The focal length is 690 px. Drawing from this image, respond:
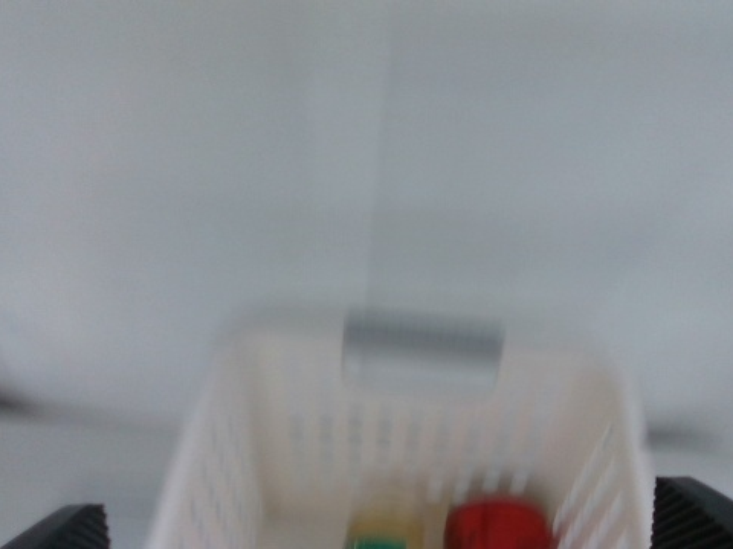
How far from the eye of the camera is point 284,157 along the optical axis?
0.277m

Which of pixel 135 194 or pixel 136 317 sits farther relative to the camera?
pixel 136 317

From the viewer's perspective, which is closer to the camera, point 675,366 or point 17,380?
point 675,366

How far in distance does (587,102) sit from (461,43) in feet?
0.170

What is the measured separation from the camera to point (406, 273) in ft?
1.078

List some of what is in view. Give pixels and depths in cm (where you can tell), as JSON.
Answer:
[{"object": "blurred dustbin", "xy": [420, 346]}, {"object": "red can", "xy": [503, 525], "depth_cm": 37.3}]

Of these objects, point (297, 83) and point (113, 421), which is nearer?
point (297, 83)

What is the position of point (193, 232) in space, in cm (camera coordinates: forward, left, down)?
(31.8, 7.7, -1.9)

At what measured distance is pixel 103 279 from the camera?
35.5 centimetres

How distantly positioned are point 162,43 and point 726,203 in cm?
22.6

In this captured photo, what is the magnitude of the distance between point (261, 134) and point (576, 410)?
20.2 centimetres

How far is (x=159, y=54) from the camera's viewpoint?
0.245 m

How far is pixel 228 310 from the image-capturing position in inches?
14.40

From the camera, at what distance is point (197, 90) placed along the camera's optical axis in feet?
0.837

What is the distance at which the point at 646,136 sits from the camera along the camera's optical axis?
254mm

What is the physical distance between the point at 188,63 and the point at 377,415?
0.644 feet

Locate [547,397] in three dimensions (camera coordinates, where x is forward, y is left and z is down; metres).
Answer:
(0.338, -0.090, 0.061)

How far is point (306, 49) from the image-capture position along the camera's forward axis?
0.238 metres
